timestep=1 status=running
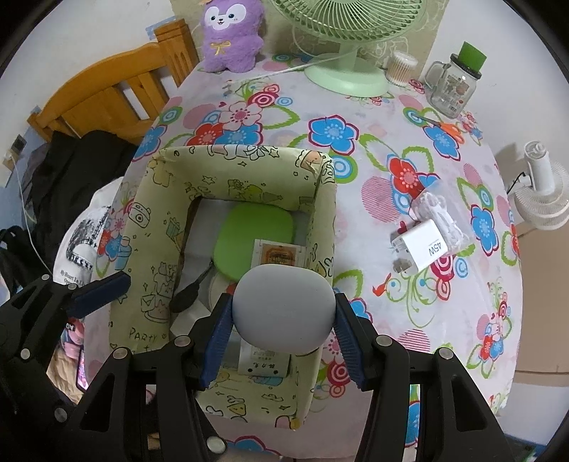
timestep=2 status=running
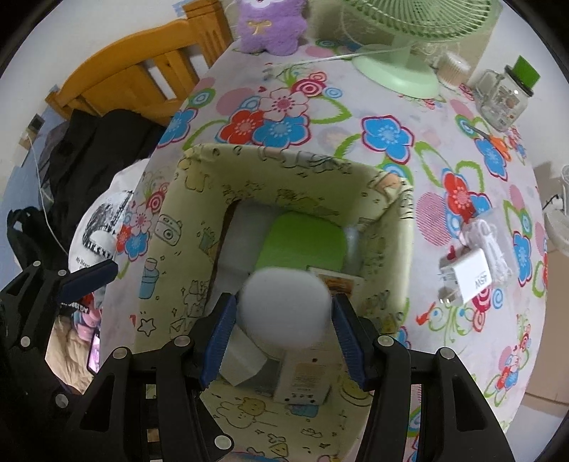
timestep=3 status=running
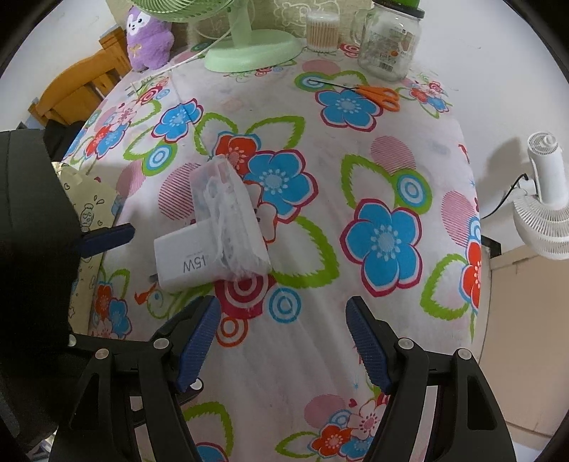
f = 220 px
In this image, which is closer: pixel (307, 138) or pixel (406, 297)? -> pixel (406, 297)
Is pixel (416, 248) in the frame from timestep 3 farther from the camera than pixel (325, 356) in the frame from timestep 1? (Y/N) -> N
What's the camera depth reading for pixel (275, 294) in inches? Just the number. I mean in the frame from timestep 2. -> 4.2
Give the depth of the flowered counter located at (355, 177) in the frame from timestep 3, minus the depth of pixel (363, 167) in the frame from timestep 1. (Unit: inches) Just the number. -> -2.9
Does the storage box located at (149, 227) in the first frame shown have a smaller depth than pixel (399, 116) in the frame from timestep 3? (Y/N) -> Y
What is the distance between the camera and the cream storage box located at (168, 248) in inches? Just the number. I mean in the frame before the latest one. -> 5.1
